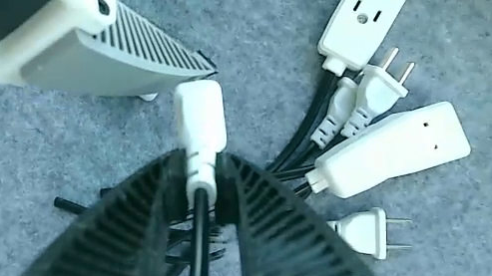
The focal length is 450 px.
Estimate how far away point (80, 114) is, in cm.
23.6
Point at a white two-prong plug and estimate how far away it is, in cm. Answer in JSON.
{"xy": [199, 121], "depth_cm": 13.4}
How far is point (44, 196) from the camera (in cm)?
22.5
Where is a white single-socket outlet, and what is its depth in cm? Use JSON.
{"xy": [362, 16], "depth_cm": 23.7}
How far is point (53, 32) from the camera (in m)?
0.111
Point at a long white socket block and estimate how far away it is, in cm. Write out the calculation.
Location: (392, 149)
Edge pixels: (375, 124), (393, 177)
Apparent size = √((393 - 375)² + (177 - 124)²) = 56 px
Real size ≈ 2.4 cm
Distance from the camera = focal length · real size / apparent size = 450 · 2.4 / 56 = 19.3 cm
